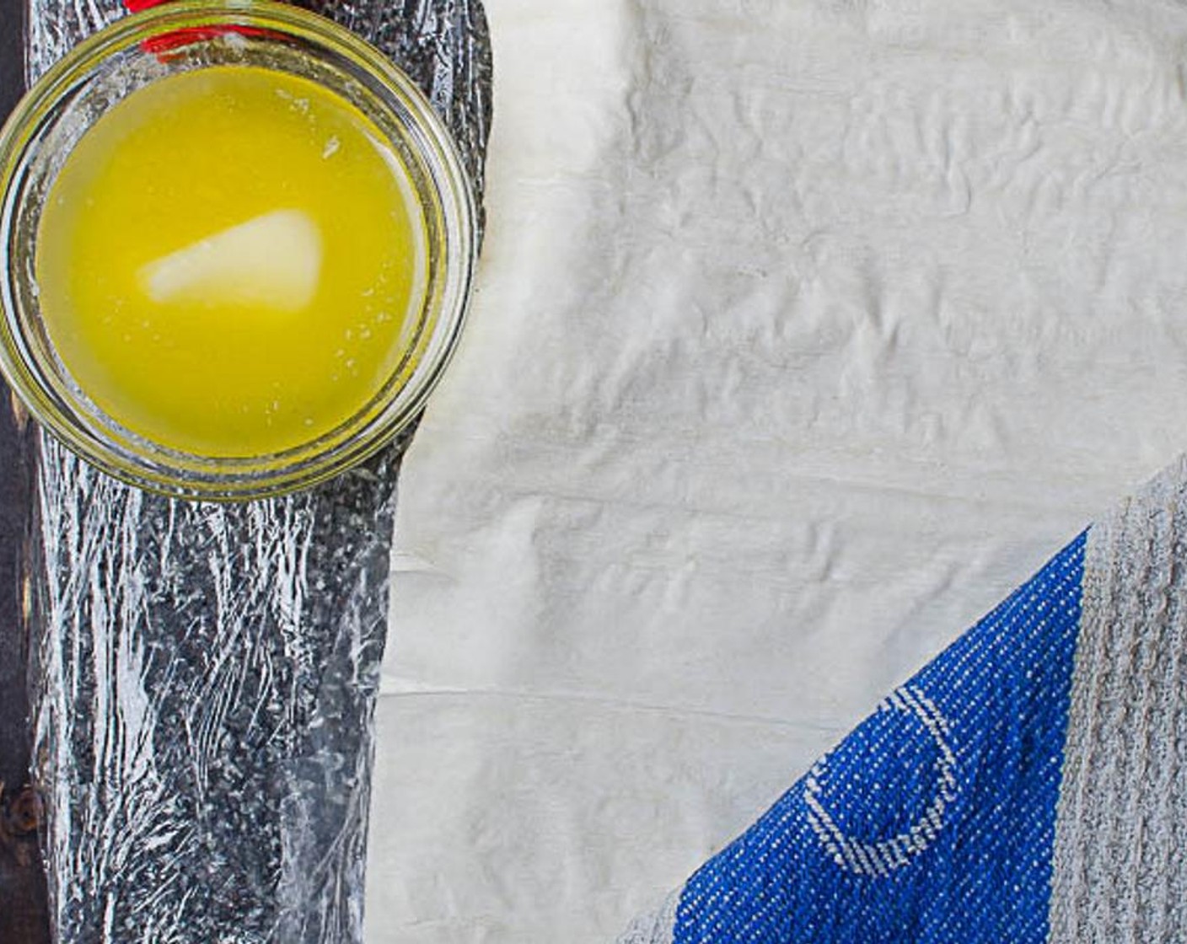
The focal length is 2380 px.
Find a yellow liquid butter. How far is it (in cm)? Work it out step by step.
Location: (232, 263)
Opposite edges: (110, 415), (352, 106)
Size in pixels = √((352 − 110)² + (415 − 106)²) = 392 px
Physical size ≈ 8.5 cm
Distance = focal length × physical size / size in pixels = 2380 × 8.5 / 392 = 51.6 cm
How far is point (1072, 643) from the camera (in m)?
0.487
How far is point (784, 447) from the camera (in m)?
0.519
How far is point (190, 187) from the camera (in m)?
0.511
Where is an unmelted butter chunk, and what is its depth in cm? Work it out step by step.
Location: (244, 265)
Opposite edges: (142, 284), (319, 250)
Size in pixels = √((319 − 142)² + (284 − 250)²) = 180 px
Physical size ≈ 3.9 cm
Distance = focal length × physical size / size in pixels = 2380 × 3.9 / 180 = 51.6 cm
